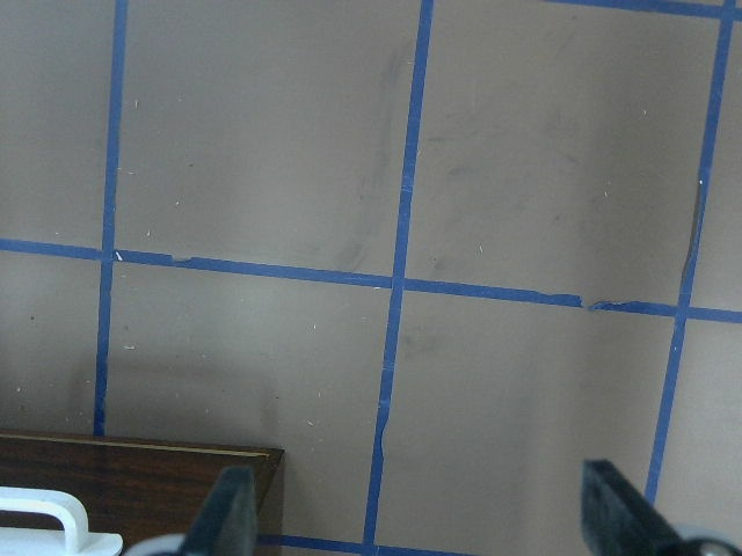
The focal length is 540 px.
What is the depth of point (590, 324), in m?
0.451
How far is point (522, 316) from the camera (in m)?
0.451
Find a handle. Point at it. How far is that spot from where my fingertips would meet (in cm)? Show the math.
Where the fingertips would meet: at (413, 473), depth ≈ 16.0 cm
Handle: at (58, 504), depth ≈ 29.8 cm
Ahead = object depth - fingertip depth = 29.8 - 16.0 = 13.8 cm
Right of the fingertips ≈ -18.7 cm
Down from the fingertips ≈ 6.7 cm
Total distance = √(ahead² + right² + down²) = √(13.8² + (-18.7)² + 6.7²) = 24.2 cm
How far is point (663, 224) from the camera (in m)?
0.440
